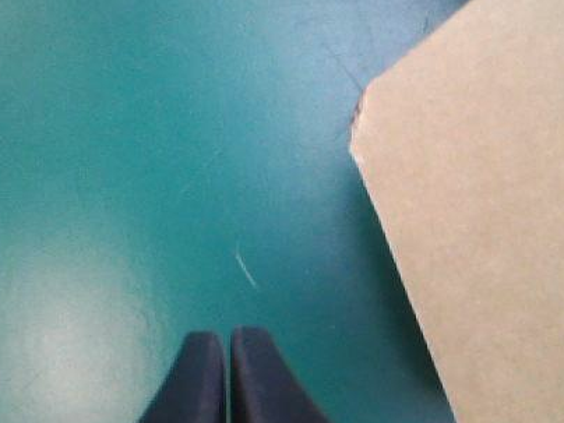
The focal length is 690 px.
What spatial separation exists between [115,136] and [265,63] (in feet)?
0.226

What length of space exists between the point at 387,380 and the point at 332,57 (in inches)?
5.00

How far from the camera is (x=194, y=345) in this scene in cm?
10.8

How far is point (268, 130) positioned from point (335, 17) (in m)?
0.052

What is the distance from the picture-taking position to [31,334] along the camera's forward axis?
27.9 centimetres

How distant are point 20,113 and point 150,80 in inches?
2.29

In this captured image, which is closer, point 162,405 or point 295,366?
point 162,405

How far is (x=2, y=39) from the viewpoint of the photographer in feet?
0.945

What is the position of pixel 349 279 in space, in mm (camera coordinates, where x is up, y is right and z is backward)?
(-27, 26, -271)

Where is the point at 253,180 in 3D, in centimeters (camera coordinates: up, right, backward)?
(1.2, -1.1, -27.6)

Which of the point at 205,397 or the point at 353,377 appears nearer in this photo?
the point at 205,397

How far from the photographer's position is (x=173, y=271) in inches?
10.86

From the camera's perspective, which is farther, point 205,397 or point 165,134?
point 165,134

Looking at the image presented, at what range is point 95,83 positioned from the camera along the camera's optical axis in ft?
0.929

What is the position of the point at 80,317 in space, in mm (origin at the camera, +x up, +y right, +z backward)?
(-44, -83, -278)

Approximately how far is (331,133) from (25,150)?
12.8 centimetres

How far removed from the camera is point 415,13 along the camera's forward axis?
0.276m

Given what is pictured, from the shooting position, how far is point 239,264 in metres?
0.274

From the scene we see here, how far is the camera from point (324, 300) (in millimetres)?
272

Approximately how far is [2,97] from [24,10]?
3.9 cm

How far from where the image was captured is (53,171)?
0.282 meters
